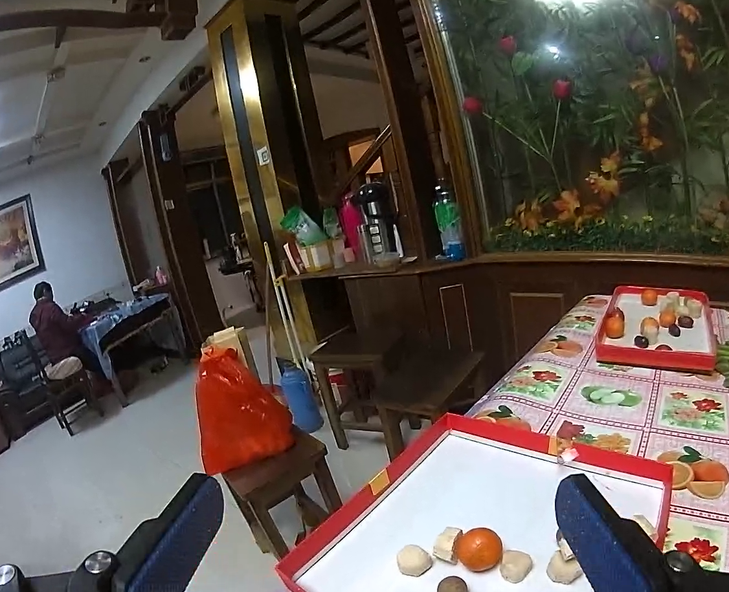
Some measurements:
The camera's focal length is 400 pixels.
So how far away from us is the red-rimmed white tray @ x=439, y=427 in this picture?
42.2 centimetres.
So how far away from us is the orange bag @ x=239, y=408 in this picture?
93.0 centimetres.
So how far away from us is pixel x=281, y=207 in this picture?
212.2 centimetres.
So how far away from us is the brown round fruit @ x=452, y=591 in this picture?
21.6 centimetres.
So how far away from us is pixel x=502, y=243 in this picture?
157.4 centimetres.
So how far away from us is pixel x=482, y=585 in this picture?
22.8 centimetres.
